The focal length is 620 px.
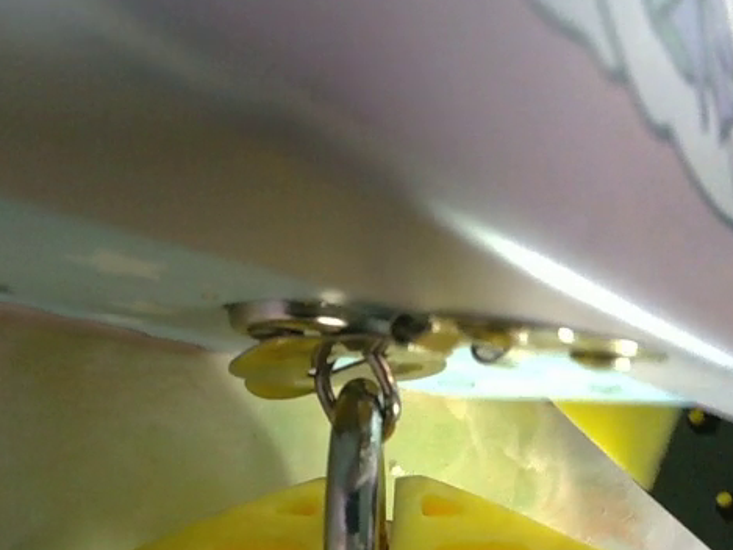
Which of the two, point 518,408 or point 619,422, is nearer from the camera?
point 619,422

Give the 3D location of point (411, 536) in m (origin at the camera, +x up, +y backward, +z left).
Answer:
(-0.030, -0.070, -0.005)

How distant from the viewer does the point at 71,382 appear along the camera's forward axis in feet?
0.263

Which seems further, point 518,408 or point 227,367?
point 518,408

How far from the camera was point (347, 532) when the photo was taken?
67 millimetres

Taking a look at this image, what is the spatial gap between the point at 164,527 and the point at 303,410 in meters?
0.030

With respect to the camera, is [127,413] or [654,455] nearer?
[127,413]

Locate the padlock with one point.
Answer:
[357, 467]

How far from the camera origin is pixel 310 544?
6.9cm

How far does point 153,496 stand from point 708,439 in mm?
106

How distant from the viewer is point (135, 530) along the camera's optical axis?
8.4cm

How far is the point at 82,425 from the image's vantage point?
81mm

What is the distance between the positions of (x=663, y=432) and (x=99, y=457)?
0.351ft

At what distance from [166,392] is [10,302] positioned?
0.085ft

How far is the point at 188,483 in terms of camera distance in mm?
91

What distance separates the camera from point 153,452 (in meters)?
0.088

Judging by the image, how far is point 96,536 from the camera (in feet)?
0.264

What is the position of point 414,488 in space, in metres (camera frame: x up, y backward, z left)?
(-0.029, -0.084, -0.007)
